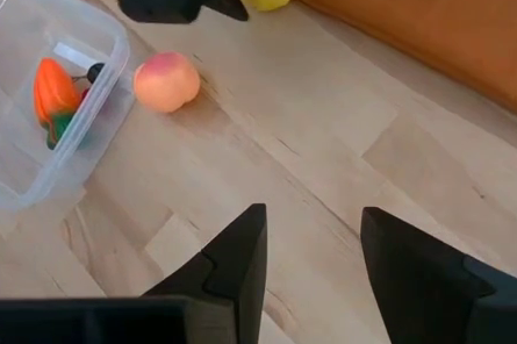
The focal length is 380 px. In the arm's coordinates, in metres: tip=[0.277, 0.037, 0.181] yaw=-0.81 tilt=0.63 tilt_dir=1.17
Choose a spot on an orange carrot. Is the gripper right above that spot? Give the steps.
Orange carrot: pixel (51, 92)
Where the gripper would land: (358, 232)
Offset right in the image ~ -0.248 m
Offset up in the image ~ 0.118 m
Image right, in the arm's axes = (cos(yaw), sin(yaw)) = (cos(-0.81), sin(-0.81)) = (0.689, -0.724)
Image up, in the arm's axes = (-sin(yaw), cos(yaw)) = (0.724, 0.689)
Move = offset right * image right + offset up * image up = -0.248 * (0.689, -0.724) + 0.118 * (0.724, 0.689) = (-0.085, 0.261) m
Target = tip + move = (0.277, 0.037) + (-0.085, 0.261) = (0.192, 0.298) m
Length of the move = sqrt((-0.085)**2 + 0.261**2) = 0.274 m
Lined up (within 0.02 m)? 0.274 >= 0.02, so no
